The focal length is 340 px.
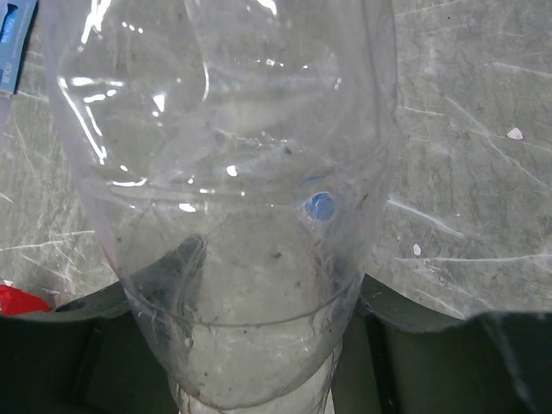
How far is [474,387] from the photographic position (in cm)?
3.8

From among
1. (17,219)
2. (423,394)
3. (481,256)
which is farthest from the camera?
(17,219)

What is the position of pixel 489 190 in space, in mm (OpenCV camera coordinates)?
(152, -13, 237)

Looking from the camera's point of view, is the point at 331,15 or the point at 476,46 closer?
the point at 476,46

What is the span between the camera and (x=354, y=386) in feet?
0.26

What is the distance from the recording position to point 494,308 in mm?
224

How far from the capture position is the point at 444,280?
238mm

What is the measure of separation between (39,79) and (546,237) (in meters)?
0.61

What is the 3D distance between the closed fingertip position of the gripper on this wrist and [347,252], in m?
0.14

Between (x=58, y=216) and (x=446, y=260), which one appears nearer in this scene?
(x=446, y=260)

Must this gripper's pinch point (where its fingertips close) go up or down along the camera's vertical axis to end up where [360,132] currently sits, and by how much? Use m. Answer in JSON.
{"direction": "up", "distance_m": 0.083}

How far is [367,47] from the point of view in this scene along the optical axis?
0.972 feet

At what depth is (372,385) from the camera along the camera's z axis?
0.217ft

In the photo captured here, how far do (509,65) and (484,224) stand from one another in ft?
0.39

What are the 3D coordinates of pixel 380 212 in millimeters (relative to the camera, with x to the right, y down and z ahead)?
(83, 3, 266)

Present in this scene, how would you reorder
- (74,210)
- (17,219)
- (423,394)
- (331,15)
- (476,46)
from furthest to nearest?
(17,219)
(74,210)
(331,15)
(476,46)
(423,394)

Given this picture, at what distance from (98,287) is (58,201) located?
0.438 feet

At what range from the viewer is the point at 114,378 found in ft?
0.22

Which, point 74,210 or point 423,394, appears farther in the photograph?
point 74,210

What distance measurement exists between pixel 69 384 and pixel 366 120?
0.28 meters

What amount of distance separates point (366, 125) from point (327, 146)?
38 mm

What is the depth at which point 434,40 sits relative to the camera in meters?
0.27

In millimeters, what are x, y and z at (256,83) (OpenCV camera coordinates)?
(-18, -125, 334)

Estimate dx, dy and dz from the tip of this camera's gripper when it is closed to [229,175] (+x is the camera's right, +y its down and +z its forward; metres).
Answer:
(-0.037, -0.049, 0.171)

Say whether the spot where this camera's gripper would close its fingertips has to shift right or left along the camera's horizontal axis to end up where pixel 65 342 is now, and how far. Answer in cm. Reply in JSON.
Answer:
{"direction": "left", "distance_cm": 2.6}

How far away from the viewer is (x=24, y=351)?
0.156 feet
